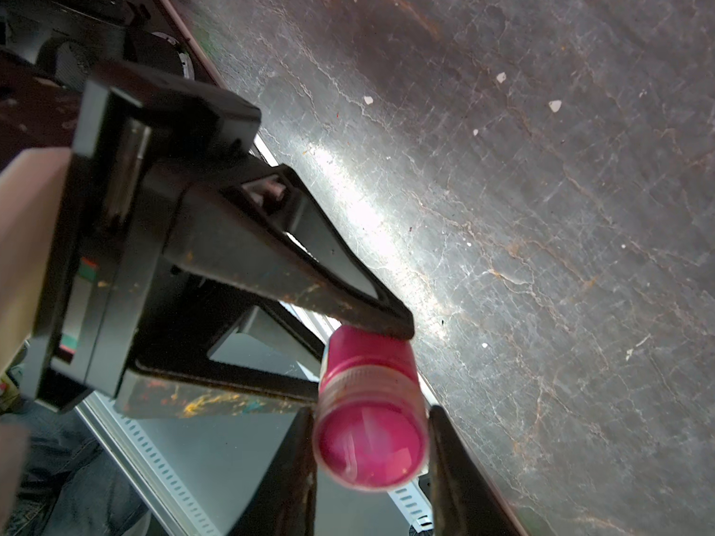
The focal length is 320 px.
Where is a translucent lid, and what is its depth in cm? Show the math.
Pixel: (369, 445)
Edge pixels: (314, 428), (427, 428)
Size in the image = 427 − 314 = 113 px
Physical size ≈ 3.1 cm
Distance from the camera = focal length × physical size / size in the image = 320 × 3.1 / 113 = 8.8 cm
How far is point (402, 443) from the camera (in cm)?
8.7
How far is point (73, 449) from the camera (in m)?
0.655
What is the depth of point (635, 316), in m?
0.282
